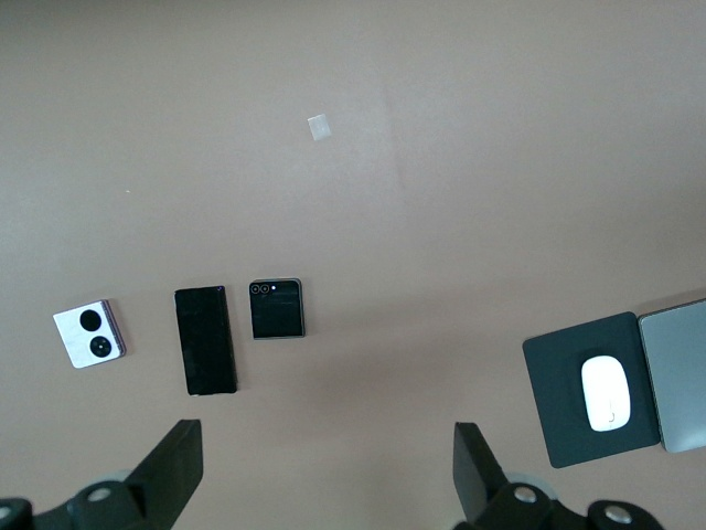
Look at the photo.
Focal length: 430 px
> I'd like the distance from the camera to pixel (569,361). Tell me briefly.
Looks like 606 millimetres.
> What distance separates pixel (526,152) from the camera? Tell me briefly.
About 567 millimetres.
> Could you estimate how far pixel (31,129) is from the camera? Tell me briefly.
Close to 581 millimetres.
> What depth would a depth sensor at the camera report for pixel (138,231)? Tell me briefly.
Maybe 599 millimetres.
